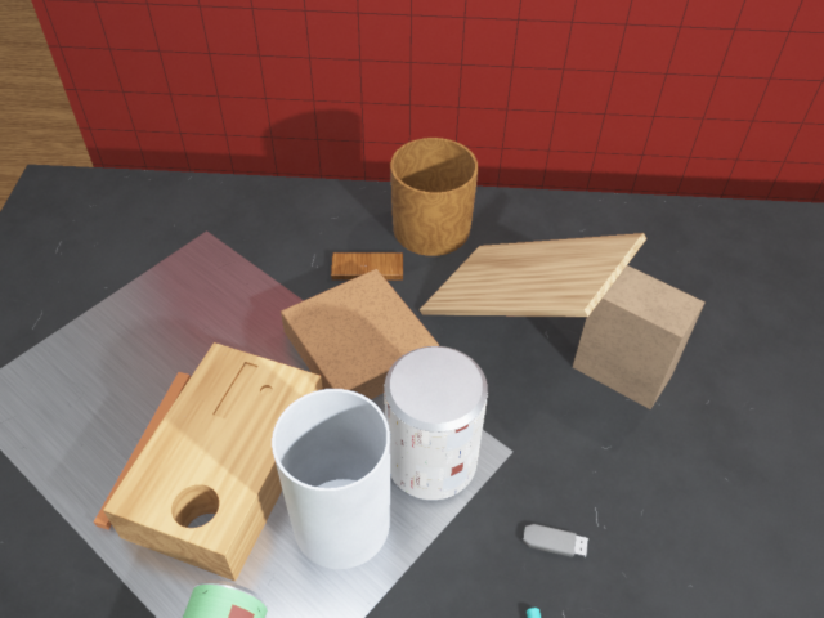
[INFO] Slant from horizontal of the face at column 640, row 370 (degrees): 90 degrees
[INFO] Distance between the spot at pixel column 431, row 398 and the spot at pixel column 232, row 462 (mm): 161 mm
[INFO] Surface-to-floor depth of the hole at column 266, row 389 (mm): 4 mm
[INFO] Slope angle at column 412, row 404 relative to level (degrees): 0 degrees
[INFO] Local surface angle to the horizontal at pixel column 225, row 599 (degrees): 9 degrees
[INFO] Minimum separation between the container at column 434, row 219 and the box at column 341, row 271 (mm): 13 mm
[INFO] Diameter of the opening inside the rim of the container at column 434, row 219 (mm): 79 mm
